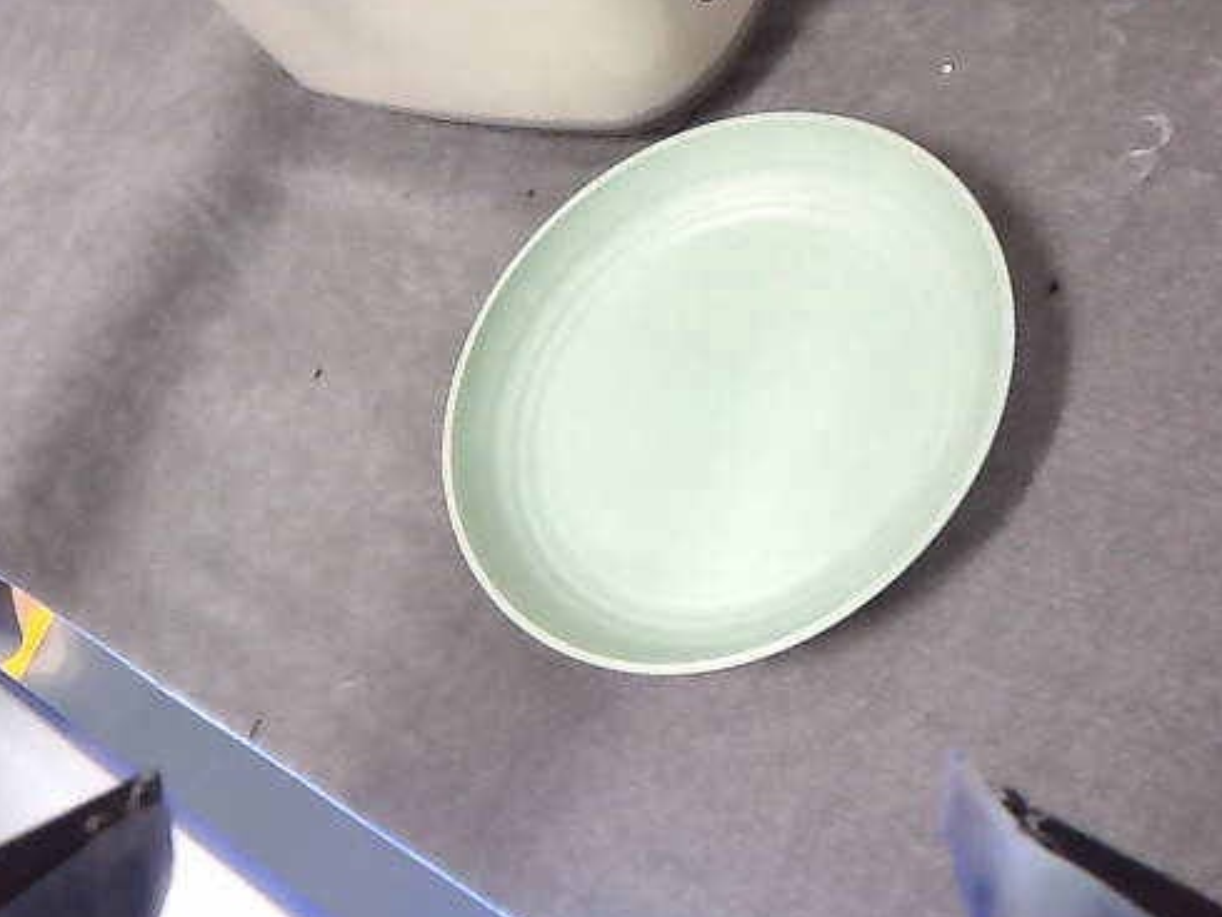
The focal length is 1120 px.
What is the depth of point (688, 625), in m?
0.365
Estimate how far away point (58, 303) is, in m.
0.598
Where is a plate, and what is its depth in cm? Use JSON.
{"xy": [730, 383], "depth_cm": 38.5}
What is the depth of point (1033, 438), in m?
0.333
